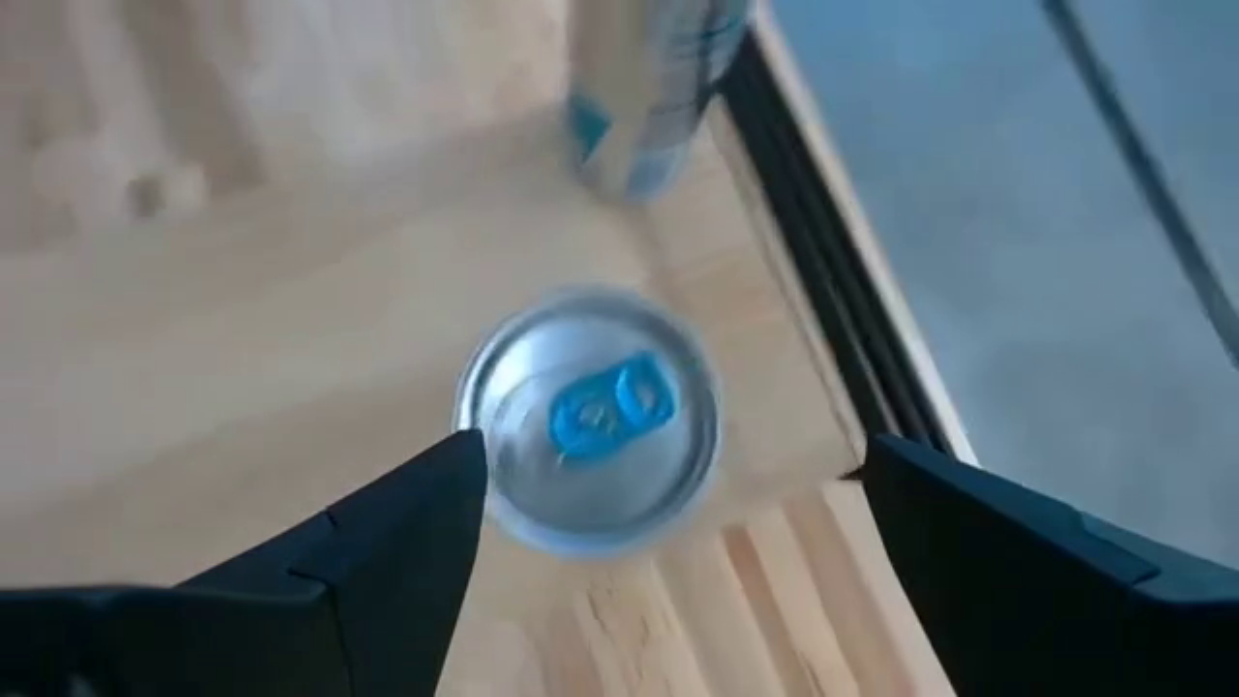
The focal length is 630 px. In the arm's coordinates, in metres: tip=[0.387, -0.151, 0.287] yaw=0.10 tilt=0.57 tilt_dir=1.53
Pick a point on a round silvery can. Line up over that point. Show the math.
Round silvery can: pixel (589, 419)
Spot straight below the gripper: (677, 457)
Offset right in the image: about -0.017 m
Offset up in the image: about 0.007 m
Image right, in the arm's axes = (cos(yaw), sin(yaw)) = (cos(0.10), sin(0.10)) = (0.995, 0.100)
Image up, in the arm's axes = (-sin(yaw), cos(yaw)) = (-0.100, 0.995)
Move = offset right * image right + offset up * image up = -0.017 * (0.995, 0.100) + 0.007 * (-0.100, 0.995) = (-0.018, 0.005) m
New position = tip + move = (0.387, -0.151) + (-0.018, 0.005) = (0.369, -0.146) m
Length of the move = sqrt((-0.018)^2 + 0.005^2) = 0.019 m
Lined up already (within 0.02 m)? 0.019 < 0.02, so yes
